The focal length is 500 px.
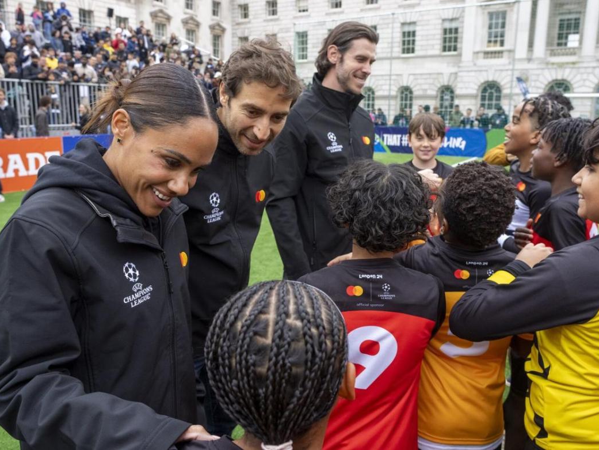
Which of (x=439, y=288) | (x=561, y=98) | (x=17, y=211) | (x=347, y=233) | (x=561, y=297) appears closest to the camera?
(x=17, y=211)

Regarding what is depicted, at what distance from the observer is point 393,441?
5.87 ft

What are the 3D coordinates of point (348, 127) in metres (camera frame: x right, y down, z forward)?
(0.35, -0.70, 3.54)

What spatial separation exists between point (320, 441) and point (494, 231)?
4.11 ft

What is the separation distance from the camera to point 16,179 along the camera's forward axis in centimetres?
1134

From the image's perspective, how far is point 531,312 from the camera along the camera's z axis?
1639mm

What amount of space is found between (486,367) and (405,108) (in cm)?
3324

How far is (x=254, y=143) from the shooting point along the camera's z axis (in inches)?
93.3

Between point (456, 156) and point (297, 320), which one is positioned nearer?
point (297, 320)

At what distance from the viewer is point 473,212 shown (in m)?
2.00

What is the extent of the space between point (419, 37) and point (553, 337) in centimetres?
3659

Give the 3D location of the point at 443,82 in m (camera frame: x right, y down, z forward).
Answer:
(9.98, -9.86, 34.41)

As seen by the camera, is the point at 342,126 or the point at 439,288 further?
the point at 342,126

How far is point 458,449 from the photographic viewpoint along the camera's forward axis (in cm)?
199

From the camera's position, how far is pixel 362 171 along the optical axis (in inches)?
79.4

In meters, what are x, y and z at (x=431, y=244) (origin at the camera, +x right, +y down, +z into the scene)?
(0.59, 0.09, 2.20)

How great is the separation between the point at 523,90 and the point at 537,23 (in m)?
19.2

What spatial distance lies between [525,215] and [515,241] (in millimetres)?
1323

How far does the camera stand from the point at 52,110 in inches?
584

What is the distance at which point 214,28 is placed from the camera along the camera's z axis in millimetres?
44686

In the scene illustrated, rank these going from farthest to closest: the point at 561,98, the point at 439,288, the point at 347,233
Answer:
the point at 561,98 → the point at 347,233 → the point at 439,288

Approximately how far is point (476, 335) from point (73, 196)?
140cm

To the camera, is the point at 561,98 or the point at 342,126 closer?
the point at 342,126
